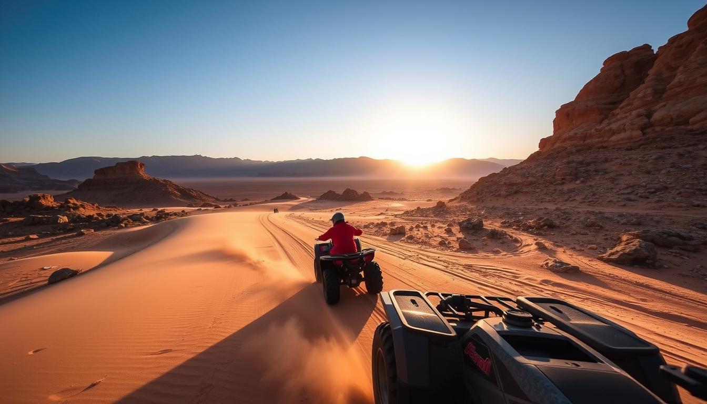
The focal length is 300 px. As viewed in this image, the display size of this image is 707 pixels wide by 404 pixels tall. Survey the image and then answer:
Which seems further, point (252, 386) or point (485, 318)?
point (252, 386)

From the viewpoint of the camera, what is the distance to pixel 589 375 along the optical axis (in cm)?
157

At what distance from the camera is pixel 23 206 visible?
92.1ft

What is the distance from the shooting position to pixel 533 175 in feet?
66.8

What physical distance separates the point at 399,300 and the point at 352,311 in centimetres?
241

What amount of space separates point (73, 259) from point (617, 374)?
54.2 ft

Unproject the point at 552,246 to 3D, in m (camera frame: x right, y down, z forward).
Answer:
(6.26, 1.42, 9.32)

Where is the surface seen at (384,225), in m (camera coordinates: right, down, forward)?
(1.74, 1.33, 16.45)

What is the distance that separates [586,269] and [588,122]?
22.2 meters

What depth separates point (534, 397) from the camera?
1.52 metres

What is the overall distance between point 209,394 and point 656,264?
31.0ft

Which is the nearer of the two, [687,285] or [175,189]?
[687,285]

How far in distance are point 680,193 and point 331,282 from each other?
16.2 m

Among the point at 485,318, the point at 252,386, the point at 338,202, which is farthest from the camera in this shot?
the point at 338,202

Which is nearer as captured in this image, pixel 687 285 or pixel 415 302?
pixel 415 302

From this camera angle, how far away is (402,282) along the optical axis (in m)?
6.76

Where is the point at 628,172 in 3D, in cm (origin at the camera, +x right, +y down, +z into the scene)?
(1501, -162, 1616)

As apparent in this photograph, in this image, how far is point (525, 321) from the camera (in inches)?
83.4

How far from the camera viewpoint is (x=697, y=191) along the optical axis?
12.4m

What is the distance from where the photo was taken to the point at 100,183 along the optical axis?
5506 centimetres

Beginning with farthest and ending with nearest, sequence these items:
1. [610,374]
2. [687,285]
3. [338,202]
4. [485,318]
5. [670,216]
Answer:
[338,202] > [670,216] > [687,285] > [485,318] > [610,374]

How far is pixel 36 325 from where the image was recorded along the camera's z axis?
4746mm

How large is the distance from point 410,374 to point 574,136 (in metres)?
27.1
